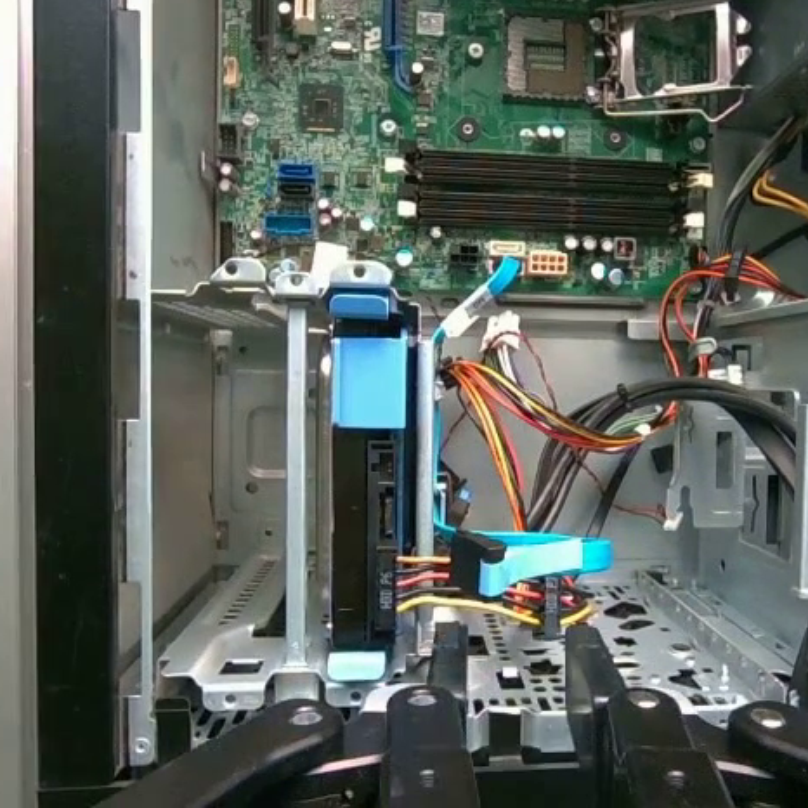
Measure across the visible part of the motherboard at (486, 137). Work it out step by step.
True span ≈ 24.9 cm
Edge pixels: (219, 137), (710, 137)
Span in pixels = 710 - 219 = 491 px
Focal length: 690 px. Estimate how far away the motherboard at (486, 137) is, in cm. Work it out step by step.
Distance = focal length * true span / span in pixels = 690 * 24.9 / 491 = 35.0 cm
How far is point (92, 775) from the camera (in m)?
0.181
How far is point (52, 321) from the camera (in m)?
0.176
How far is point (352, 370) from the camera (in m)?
0.202
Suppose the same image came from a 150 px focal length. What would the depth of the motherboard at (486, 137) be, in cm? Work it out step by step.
Distance = focal length * true span / span in pixels = 150 * 24.9 / 491 = 7.6 cm
